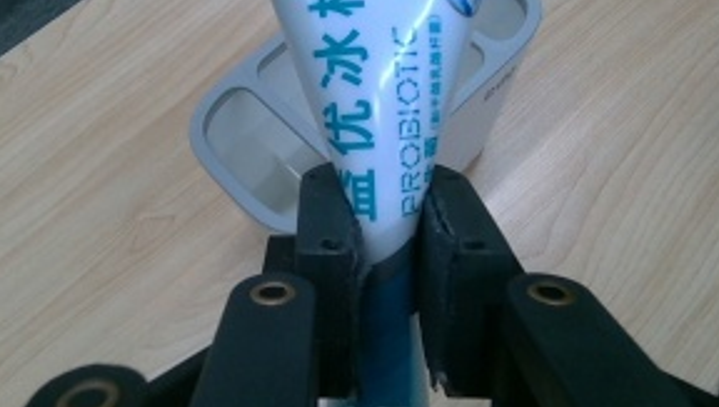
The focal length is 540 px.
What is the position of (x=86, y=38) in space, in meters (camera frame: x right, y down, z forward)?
(-0.193, -0.116, 0.362)

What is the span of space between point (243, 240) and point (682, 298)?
23.4cm

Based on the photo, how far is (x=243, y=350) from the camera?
62 mm

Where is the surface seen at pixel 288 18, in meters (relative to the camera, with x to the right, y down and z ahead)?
(-0.011, -0.028, 0.079)

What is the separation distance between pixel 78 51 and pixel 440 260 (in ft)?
1.19

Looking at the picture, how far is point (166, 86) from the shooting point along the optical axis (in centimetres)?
34.6

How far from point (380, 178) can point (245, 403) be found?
4.4 cm

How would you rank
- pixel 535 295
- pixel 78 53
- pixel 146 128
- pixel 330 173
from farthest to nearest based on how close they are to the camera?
pixel 78 53 > pixel 146 128 > pixel 330 173 > pixel 535 295

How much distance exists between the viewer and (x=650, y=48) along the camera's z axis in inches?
13.66

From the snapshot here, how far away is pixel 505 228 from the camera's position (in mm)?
306

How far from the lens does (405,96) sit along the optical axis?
0.270 feet

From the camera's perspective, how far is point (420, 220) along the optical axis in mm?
95

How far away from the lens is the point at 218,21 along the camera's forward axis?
364 millimetres

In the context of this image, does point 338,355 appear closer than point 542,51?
Yes

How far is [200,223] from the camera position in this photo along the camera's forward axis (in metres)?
0.31

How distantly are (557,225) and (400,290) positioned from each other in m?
0.23

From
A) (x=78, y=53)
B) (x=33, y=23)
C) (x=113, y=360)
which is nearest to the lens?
(x=113, y=360)

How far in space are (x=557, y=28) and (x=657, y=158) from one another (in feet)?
0.34

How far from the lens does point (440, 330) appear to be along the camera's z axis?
0.274ft

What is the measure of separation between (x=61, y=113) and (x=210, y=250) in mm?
145

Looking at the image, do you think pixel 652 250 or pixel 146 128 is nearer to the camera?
pixel 652 250

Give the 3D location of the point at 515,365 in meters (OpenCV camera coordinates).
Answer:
(0.021, 0.022, 0.076)

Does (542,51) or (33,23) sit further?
(33,23)
